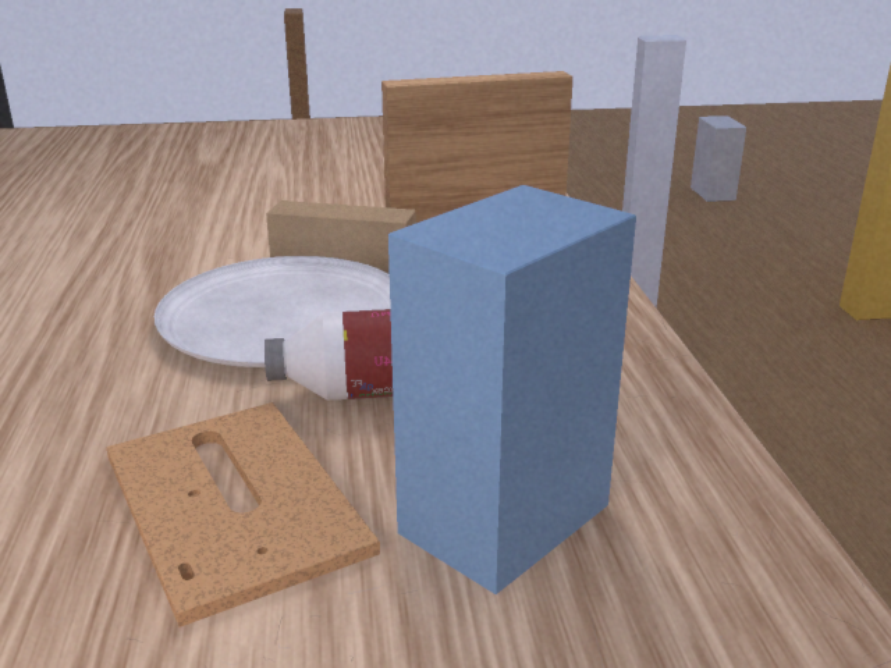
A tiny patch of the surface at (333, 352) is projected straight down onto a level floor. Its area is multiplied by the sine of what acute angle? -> 32 degrees
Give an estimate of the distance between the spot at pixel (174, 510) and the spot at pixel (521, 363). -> 24 cm
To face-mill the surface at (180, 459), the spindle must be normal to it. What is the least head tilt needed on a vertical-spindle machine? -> 0 degrees
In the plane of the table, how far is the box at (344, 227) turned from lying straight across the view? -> 12 degrees
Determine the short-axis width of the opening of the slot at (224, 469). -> 2 cm
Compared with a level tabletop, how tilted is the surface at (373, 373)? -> 88 degrees
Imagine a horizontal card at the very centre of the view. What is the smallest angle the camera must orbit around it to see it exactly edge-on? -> 27 degrees
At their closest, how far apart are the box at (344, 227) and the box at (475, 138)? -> 9 cm
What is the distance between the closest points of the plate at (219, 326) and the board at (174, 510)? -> 5 cm
